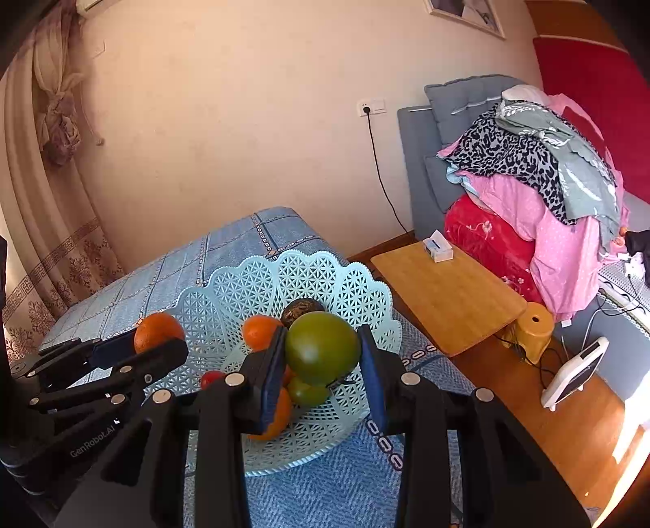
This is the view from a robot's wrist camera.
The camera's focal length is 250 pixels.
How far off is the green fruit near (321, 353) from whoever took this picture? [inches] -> 3.9 in
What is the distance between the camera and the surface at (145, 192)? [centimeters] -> 96.4 cm
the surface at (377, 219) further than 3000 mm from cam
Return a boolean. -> False
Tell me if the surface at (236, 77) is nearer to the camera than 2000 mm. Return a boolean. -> True
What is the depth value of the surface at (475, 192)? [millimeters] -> 1034 mm
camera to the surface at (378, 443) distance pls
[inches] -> 5.3 in
